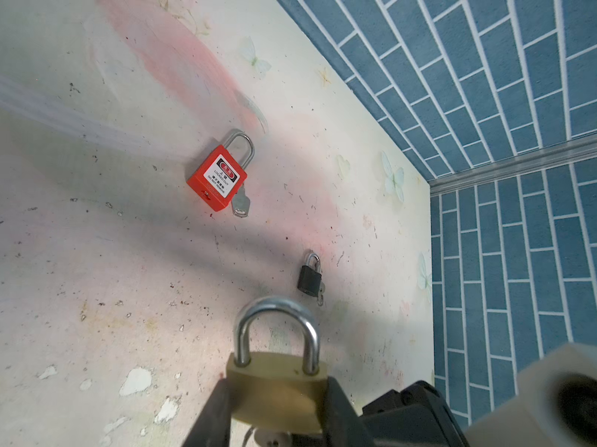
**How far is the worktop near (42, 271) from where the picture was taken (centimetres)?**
14.7 centimetres.

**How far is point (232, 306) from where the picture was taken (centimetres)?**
24.1 centimetres.

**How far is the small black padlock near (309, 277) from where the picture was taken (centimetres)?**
31.4 centimetres.

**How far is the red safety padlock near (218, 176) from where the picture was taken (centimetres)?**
23.3 centimetres.

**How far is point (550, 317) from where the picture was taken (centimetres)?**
54.0 centimetres.

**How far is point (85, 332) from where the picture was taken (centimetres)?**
15.6 centimetres.

